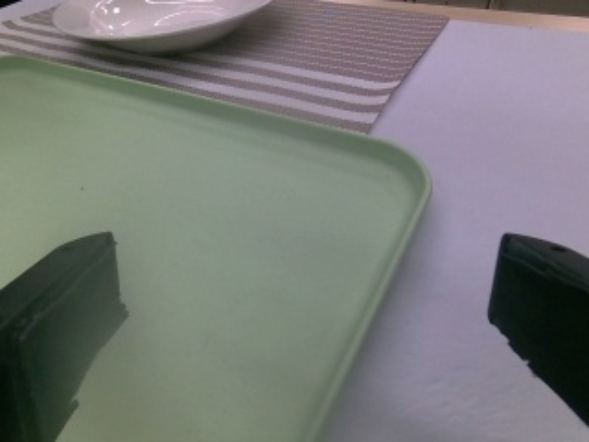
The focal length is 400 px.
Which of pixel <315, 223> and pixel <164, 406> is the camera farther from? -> Pixel <315, 223>.
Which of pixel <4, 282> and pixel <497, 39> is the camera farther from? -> Pixel <497, 39>.
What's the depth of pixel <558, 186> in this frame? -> 203 mm.
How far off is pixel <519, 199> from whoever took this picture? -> 198 mm.
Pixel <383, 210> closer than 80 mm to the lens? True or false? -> False.
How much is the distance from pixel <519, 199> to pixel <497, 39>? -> 190 mm.
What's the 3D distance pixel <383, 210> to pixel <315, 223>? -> 33 mm.
